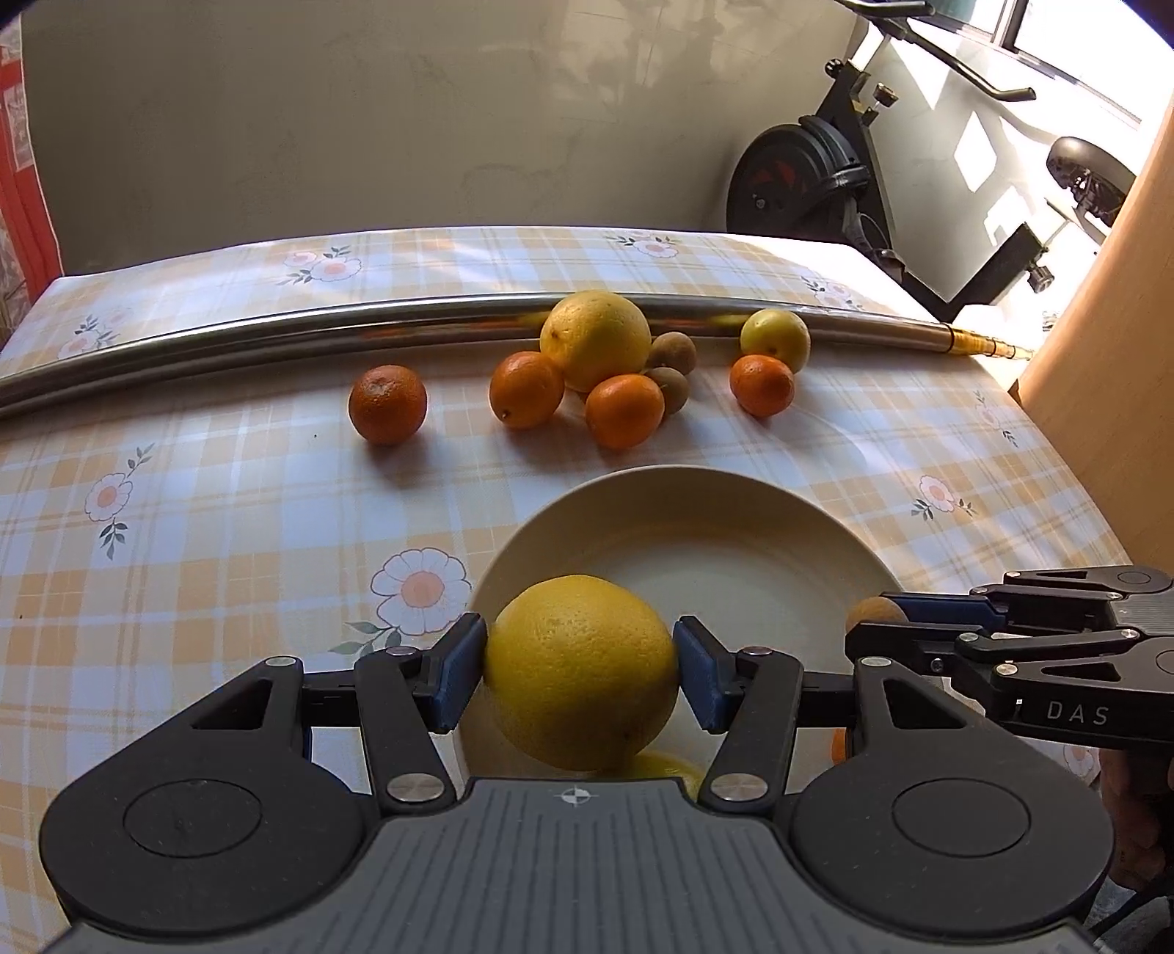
Operator: To pick up the small orange at (625,405), how wide is it across?
Robot: 1.6 inches.
Operator: Which is farther out, the large yellow citrus at (580,660) or the round cream ceramic plate?
Robot: The round cream ceramic plate.
